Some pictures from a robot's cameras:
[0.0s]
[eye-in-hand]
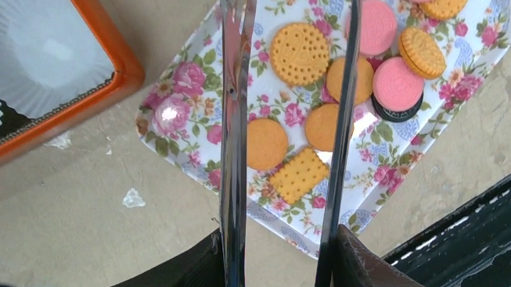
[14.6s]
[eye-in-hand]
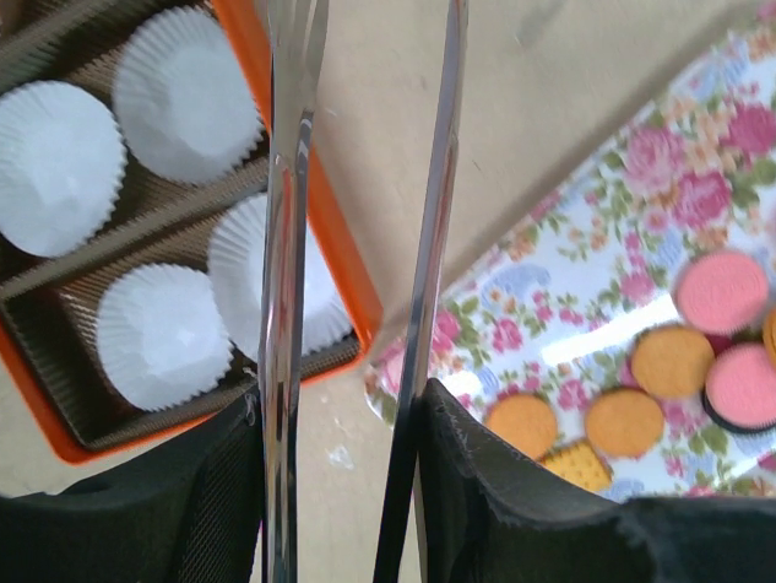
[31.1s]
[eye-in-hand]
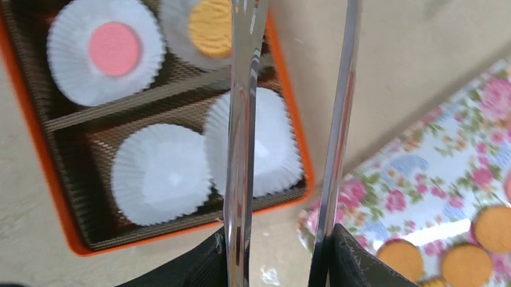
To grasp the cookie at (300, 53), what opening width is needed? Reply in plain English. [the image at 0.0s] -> The cookie at (300, 53) is roughly 47 millimetres across.
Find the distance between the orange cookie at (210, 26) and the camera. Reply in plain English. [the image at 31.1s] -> The distance between the lens and the orange cookie at (210, 26) is 273 millimetres.
